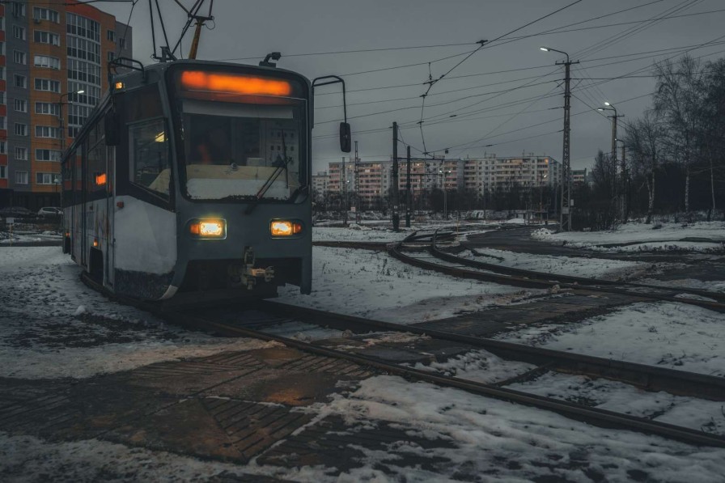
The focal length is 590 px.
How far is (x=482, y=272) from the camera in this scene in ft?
48.1

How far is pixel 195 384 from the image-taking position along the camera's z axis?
190 inches

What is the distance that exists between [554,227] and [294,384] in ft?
134

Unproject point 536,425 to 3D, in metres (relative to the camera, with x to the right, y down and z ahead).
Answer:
(1.14, 1.21, 3.87)

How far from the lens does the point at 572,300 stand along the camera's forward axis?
9578mm

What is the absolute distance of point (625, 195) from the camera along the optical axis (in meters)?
42.3

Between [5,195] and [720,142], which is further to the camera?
[5,195]

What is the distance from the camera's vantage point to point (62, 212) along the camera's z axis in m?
15.7

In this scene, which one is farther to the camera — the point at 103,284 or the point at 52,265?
the point at 52,265

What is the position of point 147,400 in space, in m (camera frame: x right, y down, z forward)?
(-1.62, 1.20, 4.45)

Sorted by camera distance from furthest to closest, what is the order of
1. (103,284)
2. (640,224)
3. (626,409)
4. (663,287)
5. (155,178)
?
(640,224) > (663,287) > (103,284) > (155,178) > (626,409)

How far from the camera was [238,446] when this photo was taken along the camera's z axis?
139 inches

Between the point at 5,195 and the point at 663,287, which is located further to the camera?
the point at 5,195

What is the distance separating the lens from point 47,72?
66875mm

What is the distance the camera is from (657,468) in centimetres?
324

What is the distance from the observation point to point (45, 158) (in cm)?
6681

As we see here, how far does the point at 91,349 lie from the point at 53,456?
10.2 ft

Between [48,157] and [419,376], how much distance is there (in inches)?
2864

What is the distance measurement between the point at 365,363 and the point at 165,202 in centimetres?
329

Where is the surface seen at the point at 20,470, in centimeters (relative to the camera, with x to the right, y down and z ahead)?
(-189, 127, 326)

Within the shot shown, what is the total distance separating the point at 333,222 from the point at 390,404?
59.1 m

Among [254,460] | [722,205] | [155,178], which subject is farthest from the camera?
[722,205]

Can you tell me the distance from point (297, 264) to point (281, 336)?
150 centimetres
